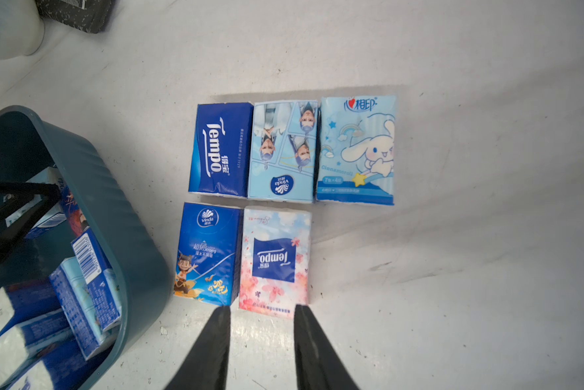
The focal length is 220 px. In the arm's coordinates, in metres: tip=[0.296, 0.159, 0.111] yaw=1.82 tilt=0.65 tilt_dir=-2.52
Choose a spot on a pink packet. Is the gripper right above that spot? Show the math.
Pink packet: at (274, 258)
Spot straight below the gripper: (287, 279)
Error right in the image ≈ -0.011 m
Error up in the image ≈ 0.014 m
Image right, in the arm's axes = (cos(yaw), sin(yaw)) = (cos(1.82), sin(1.82)) = (-0.247, 0.969)
Image up, in the arm's axes = (-sin(yaw), cos(yaw)) = (-0.969, -0.247)
Move = error right × image right + error up × image up = -0.011 × (-0.247, 0.969) + 0.014 × (-0.969, -0.247) = (-0.011, -0.014) m
Target = tip + move = (0.296, 0.159) + (-0.011, -0.014) = (0.285, 0.145) m
Distance to move = √((-0.011)² + (-0.014)²) = 0.018 m
Lined up (within 0.02 m)? 0.018 < 0.02, so yes
